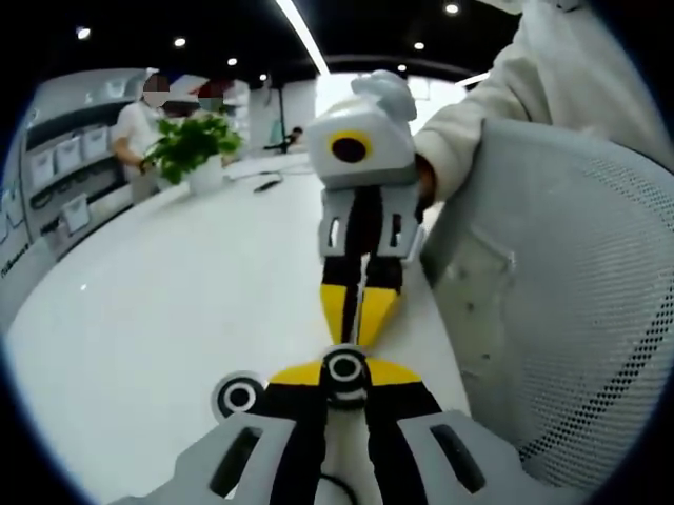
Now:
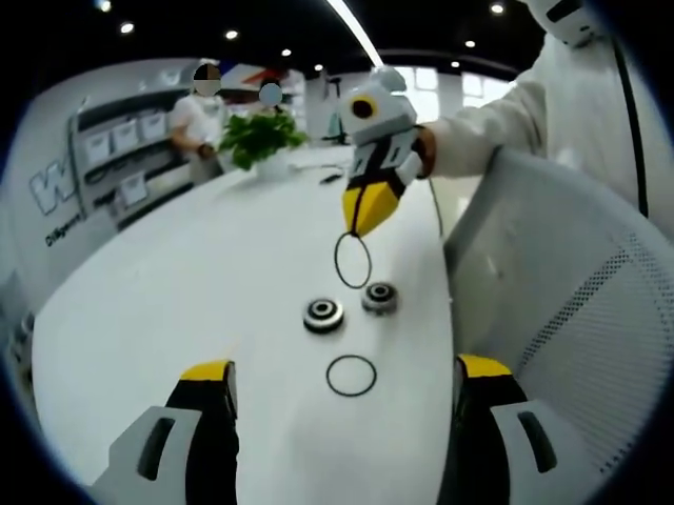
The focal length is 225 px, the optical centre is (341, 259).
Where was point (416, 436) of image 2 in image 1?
out of view
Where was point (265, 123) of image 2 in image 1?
[196, 127]
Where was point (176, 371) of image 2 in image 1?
out of view
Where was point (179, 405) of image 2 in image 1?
on the gripper
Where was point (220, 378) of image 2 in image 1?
on the gripper
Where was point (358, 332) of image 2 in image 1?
hidden
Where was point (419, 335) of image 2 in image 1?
hidden
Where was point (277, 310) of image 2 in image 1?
[183, 387]
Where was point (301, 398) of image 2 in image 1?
out of view
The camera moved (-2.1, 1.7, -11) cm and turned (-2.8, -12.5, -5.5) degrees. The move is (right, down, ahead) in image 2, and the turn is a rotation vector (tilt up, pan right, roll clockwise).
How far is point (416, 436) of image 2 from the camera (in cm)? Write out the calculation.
Match in image 1: out of view, so can't triangulate
Estimated depth ≈ 12.5 cm
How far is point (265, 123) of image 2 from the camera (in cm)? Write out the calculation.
Match in image 1: (196, 127)
Lens distortion: too large to triangulate
Estimated depth ≈ 69.3 cm
